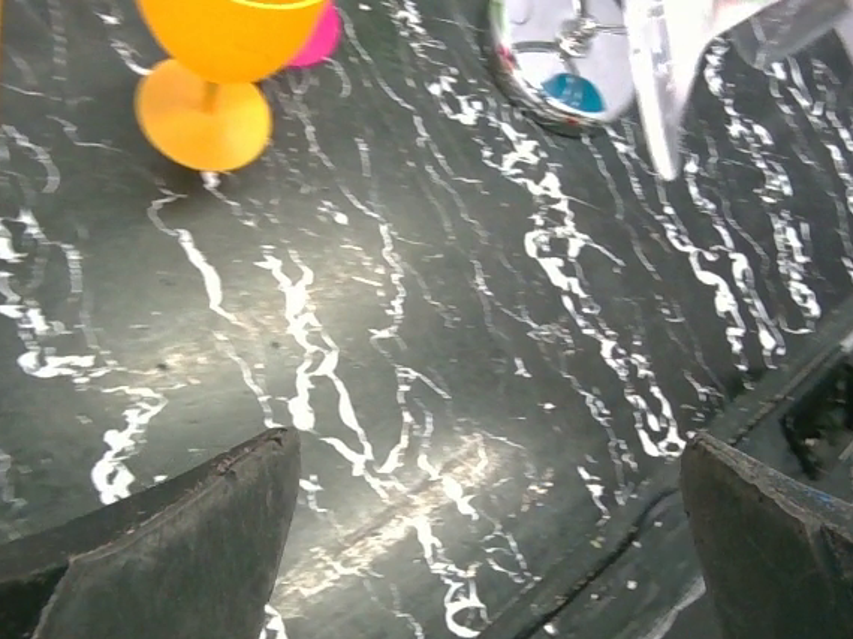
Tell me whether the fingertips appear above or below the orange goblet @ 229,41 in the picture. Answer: below
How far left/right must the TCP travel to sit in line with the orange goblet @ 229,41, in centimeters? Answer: 11.1 cm left
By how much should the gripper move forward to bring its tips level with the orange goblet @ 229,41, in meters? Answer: 0.198 m
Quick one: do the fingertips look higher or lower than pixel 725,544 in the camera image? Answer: higher
